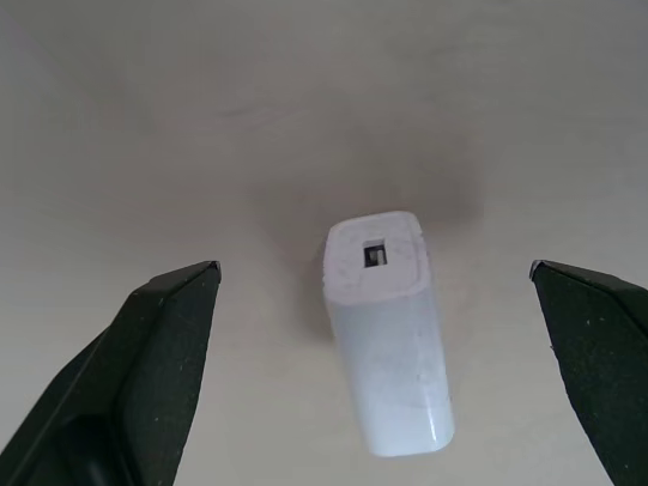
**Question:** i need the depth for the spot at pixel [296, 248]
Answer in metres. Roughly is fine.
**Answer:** 0.12m.

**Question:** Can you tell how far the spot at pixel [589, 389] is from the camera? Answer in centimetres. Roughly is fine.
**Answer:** 8cm.

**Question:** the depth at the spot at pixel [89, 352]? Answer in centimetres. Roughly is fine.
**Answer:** 7cm.

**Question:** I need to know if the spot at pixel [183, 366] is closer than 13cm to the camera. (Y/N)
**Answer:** Y.

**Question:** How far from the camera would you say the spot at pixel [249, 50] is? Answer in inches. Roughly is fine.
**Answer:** 4in.

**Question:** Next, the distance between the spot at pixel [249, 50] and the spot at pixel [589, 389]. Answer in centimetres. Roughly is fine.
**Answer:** 9cm.

